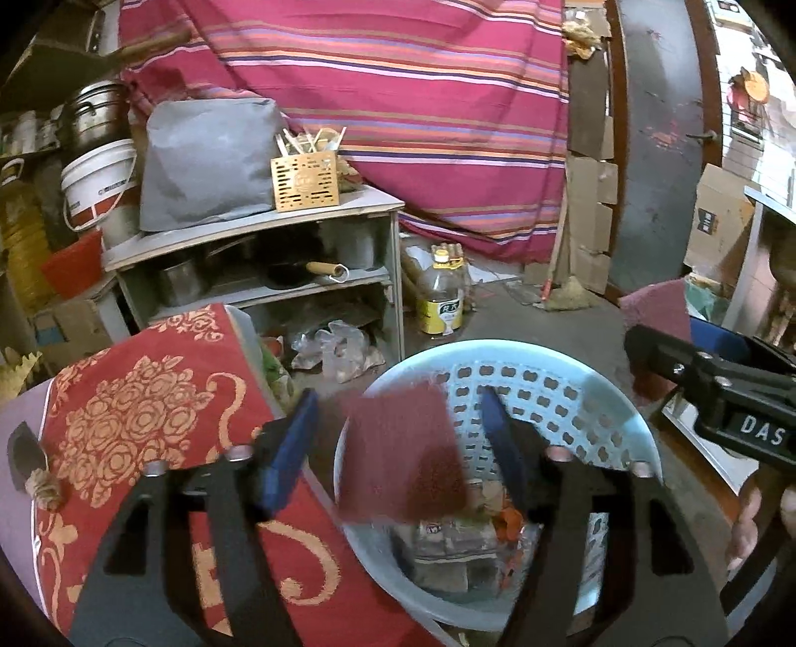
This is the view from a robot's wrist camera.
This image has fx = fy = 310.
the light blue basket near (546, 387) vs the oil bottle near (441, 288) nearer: light blue basket
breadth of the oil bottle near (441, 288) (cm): 16.2
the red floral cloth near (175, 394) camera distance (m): 0.251
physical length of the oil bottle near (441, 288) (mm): 312
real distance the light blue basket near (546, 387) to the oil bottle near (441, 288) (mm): 787
